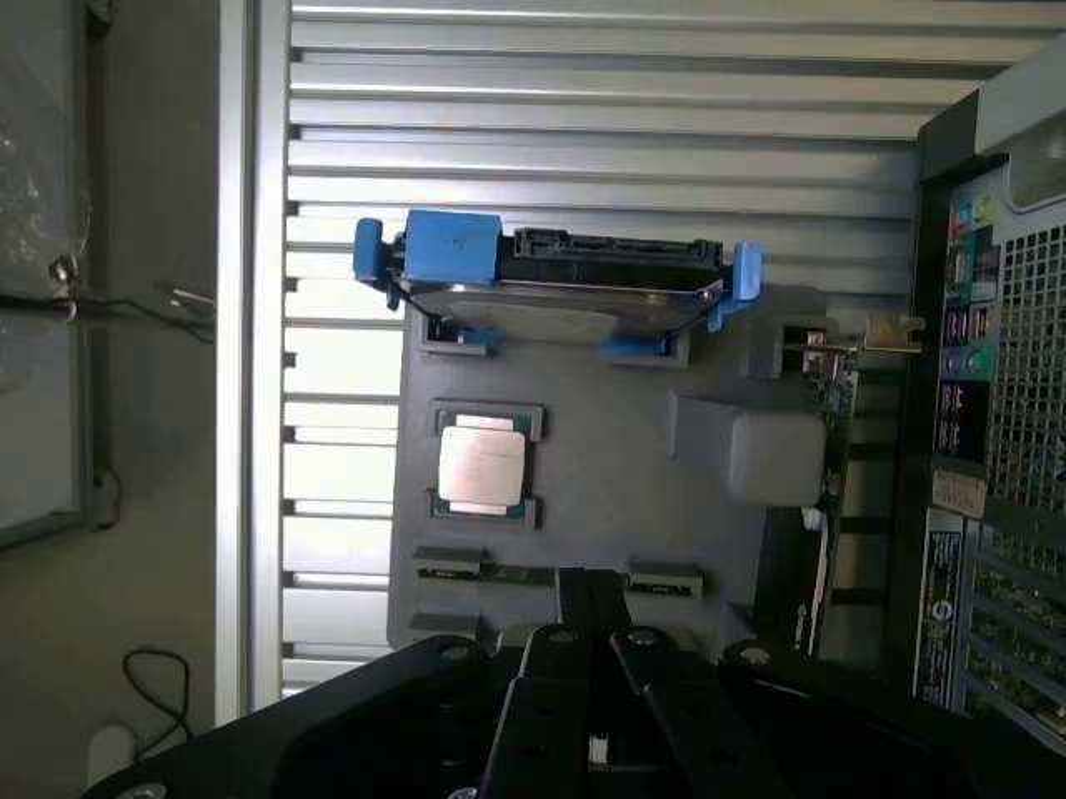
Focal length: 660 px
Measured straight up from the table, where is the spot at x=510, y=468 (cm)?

2.4 centimeters

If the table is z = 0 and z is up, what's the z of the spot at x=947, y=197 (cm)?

2.3 centimeters

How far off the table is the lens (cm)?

35.0 centimeters

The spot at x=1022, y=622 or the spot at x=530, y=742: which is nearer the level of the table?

the spot at x=1022, y=622

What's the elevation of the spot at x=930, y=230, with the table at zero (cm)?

2.2 centimeters

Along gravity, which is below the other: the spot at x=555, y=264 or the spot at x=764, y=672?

the spot at x=555, y=264

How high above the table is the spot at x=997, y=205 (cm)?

5.5 centimeters

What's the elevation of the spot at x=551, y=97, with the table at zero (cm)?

0.0 centimeters

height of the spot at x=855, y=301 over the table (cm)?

0.0 centimeters

